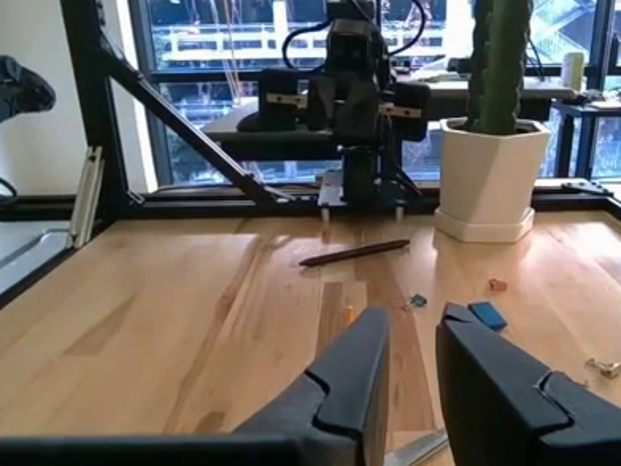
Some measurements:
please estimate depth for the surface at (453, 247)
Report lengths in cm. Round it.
66 cm
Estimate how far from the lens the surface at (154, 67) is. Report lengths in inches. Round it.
148 in
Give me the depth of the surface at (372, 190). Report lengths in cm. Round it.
78 cm
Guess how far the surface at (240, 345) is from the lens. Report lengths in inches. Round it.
18 in
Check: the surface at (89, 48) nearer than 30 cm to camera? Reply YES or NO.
NO
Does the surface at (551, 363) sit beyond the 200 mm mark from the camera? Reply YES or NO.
YES
